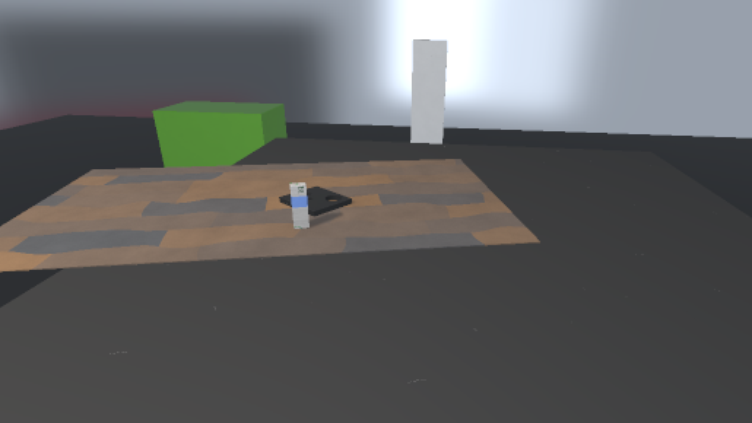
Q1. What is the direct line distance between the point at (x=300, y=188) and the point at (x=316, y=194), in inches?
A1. 4.6

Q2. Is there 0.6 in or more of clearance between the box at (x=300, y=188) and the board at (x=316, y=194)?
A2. Yep.

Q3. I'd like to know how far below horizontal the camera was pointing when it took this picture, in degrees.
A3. 22

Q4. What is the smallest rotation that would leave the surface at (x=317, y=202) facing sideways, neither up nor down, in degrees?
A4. 89

